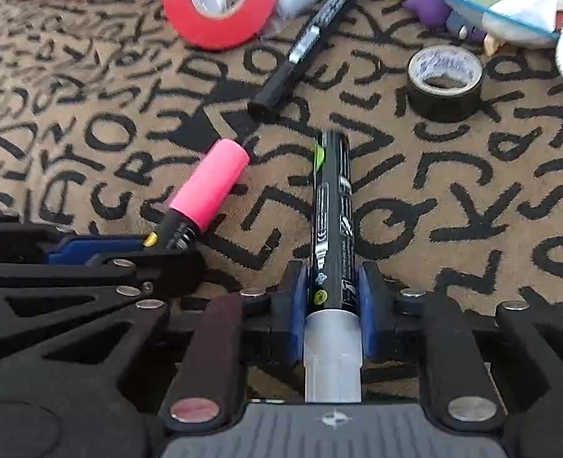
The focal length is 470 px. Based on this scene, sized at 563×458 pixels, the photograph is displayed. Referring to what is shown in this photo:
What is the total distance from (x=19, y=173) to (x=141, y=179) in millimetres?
101

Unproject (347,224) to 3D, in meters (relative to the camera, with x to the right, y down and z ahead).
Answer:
(0.021, -0.001, 0.152)

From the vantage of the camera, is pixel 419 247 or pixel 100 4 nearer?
pixel 419 247

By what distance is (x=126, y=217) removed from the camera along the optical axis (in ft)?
0.755

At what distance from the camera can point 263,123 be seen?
245 millimetres

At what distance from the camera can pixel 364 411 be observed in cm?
6.1

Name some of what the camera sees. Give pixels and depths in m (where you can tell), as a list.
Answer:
- pink marker (209, 191): 0.205 m
- green band (320, 157)

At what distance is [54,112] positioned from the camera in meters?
0.297

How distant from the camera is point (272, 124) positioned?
0.796 ft

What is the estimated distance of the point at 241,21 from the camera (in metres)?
0.274

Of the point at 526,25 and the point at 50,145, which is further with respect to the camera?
the point at 50,145

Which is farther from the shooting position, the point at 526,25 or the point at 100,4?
the point at 100,4

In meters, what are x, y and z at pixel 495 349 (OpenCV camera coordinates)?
(0.040, 0.024, 0.082)

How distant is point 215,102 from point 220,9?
6.8cm

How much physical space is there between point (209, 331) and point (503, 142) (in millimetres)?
180

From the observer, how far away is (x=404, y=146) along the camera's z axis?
0.717 ft

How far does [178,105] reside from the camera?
0.267 metres

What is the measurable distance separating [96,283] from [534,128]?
20.2 centimetres
